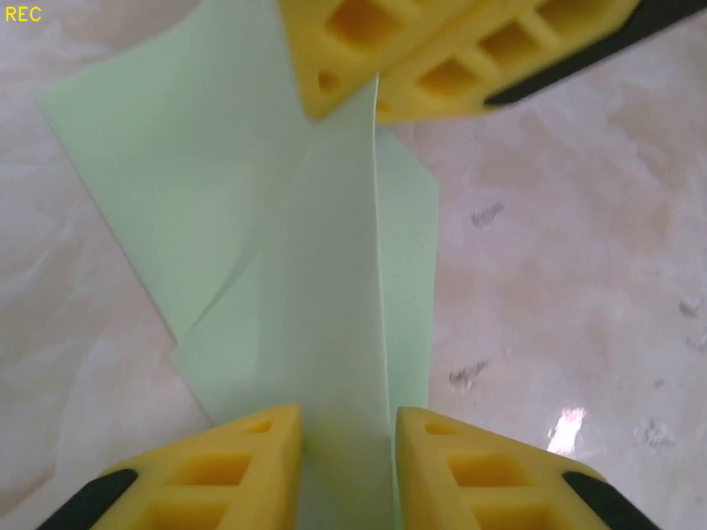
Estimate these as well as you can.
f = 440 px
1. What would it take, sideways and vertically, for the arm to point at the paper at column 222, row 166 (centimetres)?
4.0 centimetres to the left and 4.1 centimetres up, roughly.
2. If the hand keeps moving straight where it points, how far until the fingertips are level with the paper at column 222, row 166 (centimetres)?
Still 6.6 centimetres.
